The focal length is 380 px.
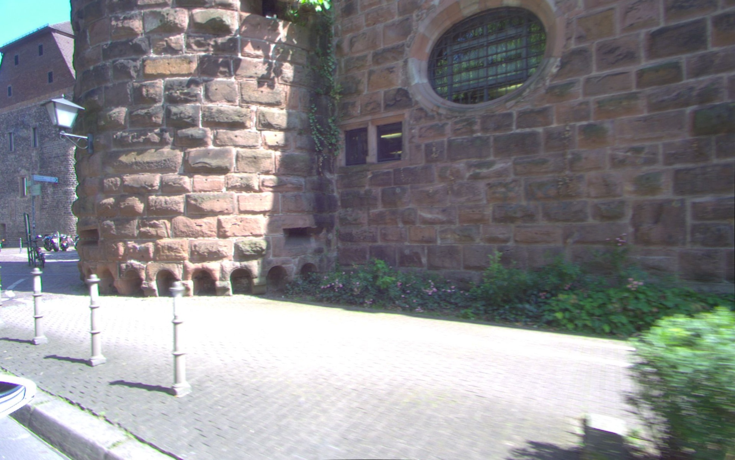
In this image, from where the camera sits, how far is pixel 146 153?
24.1ft

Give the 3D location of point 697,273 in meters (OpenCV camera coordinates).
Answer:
(4.77, 0.51, 5.44)

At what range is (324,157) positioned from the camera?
8.40m

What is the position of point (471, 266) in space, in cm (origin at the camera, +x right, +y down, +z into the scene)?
(195, 53, 709)

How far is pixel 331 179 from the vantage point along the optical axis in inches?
338

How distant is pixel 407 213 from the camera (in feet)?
25.3

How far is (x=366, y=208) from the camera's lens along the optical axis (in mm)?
8323

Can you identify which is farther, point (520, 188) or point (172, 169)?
point (172, 169)

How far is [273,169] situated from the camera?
25.4 feet

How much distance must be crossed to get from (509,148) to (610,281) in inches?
105

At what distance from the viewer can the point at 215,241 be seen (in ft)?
24.3

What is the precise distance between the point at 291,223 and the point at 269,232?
0.49 m

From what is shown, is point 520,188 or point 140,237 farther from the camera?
point 140,237

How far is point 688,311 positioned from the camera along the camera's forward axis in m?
4.56

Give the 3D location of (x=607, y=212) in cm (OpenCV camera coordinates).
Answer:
(379, -38, 596)

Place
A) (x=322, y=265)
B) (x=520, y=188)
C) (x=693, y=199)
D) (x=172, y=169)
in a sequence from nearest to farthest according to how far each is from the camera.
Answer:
(x=693, y=199)
(x=520, y=188)
(x=172, y=169)
(x=322, y=265)

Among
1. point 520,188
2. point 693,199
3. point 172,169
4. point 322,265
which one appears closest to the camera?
point 693,199

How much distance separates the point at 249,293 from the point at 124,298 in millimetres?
2333

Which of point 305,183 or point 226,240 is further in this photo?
point 305,183

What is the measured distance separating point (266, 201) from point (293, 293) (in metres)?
1.93

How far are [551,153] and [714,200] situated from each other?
226cm

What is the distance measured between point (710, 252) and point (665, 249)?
1.68ft

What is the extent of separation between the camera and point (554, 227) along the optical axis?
6.39 metres
